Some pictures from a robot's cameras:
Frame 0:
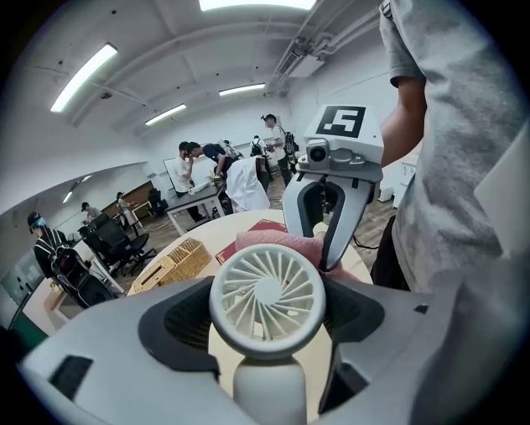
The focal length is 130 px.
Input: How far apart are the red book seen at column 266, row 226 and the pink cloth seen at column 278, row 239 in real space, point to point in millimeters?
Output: Estimated: 464 mm.
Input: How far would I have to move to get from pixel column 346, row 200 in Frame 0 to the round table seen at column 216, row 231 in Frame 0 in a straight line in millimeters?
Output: That's roughly 707 mm.
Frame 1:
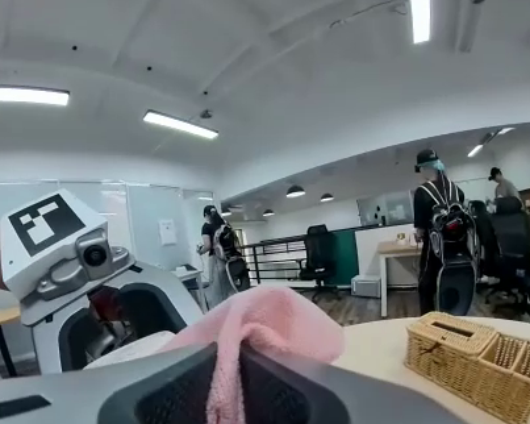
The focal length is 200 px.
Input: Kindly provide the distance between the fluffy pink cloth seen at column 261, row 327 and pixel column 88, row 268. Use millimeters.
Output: The distance is about 137 mm.
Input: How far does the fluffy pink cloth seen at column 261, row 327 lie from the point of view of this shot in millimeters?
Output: It's roughly 97 mm from the lens.
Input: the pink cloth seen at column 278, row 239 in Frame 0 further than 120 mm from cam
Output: No.
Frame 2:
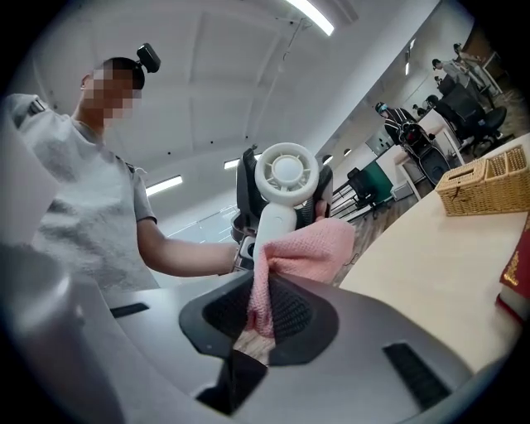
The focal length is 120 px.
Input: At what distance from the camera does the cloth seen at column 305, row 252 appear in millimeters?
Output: Looks like 104 mm.
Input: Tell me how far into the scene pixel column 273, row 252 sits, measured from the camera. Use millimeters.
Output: Around 105 mm.
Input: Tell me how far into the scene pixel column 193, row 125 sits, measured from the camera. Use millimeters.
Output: 2262 mm.
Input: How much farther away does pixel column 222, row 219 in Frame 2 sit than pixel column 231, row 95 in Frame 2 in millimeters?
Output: Something like 1360 mm.
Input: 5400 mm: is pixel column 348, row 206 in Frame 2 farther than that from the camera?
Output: No.
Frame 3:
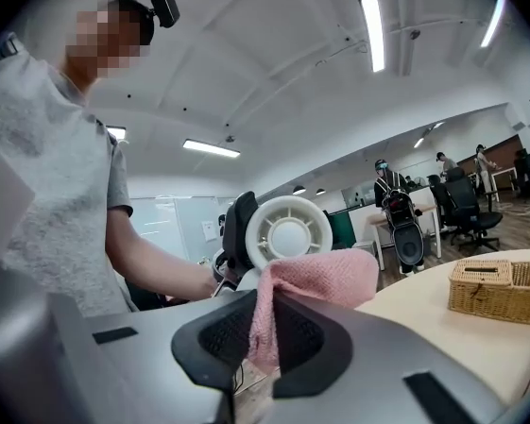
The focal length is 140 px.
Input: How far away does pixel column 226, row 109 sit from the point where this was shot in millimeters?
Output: Maybe 2686 mm.
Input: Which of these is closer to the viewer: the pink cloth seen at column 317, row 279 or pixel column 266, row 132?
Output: That's the pink cloth seen at column 317, row 279.
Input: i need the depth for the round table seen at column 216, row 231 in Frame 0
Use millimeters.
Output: The round table seen at column 216, row 231 in Frame 0 sits about 708 mm away.
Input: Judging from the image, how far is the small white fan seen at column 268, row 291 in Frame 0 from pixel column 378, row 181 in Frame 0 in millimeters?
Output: approx 150 mm
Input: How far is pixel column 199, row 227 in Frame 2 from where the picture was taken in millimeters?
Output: Maybe 3269 mm.
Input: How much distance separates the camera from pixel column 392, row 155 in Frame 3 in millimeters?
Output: Maybe 3372 mm.
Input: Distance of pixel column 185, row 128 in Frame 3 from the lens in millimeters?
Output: It's about 2689 mm away.
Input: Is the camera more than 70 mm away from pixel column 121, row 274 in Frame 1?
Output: Yes.
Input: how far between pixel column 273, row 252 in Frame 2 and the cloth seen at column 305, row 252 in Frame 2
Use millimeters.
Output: Roughly 29 mm in a straight line.
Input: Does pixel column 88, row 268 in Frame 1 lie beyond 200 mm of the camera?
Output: No.
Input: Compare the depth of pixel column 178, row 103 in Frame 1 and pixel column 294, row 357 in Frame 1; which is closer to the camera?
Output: Pretty sure it's pixel column 294, row 357 in Frame 1.
